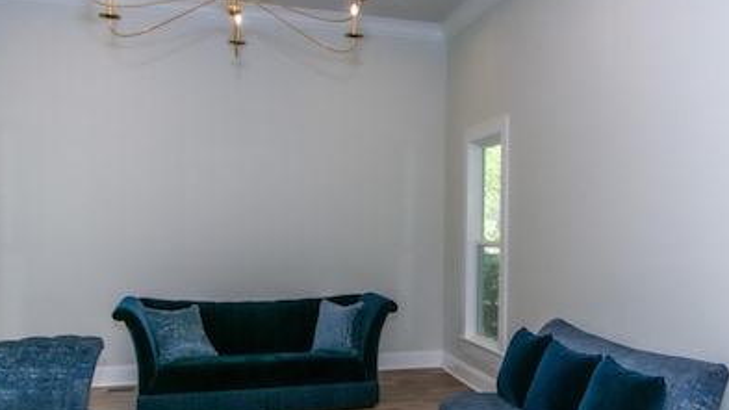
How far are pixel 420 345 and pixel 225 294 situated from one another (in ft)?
6.09

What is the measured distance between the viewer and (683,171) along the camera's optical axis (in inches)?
120

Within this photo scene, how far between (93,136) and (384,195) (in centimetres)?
250

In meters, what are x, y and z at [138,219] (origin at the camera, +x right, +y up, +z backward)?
(-1.88, -0.14, -6.06)

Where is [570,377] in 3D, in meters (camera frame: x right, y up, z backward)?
(0.97, -0.81, -3.09)

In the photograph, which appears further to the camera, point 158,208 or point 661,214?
point 158,208

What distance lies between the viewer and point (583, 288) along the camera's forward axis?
3.93m

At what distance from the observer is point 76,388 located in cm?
365

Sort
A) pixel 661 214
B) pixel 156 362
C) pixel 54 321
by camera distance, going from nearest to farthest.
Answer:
pixel 661 214 < pixel 156 362 < pixel 54 321

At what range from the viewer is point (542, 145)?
178 inches

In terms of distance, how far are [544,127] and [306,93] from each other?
2.59 m

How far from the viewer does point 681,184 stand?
3.06m

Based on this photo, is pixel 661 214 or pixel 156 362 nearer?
pixel 661 214

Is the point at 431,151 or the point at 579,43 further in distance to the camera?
the point at 431,151

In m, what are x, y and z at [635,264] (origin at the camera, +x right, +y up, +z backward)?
(1.41, -0.31, -3.40)

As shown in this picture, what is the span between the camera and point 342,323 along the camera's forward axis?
5.50 m

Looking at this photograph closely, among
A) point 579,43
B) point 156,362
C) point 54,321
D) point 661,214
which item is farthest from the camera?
point 54,321

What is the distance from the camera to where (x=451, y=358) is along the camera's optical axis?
6206mm

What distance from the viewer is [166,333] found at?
17.1 ft

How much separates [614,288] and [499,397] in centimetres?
88

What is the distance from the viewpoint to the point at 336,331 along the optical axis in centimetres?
548

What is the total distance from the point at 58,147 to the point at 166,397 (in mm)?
2401

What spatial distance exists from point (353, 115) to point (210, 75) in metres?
1.28
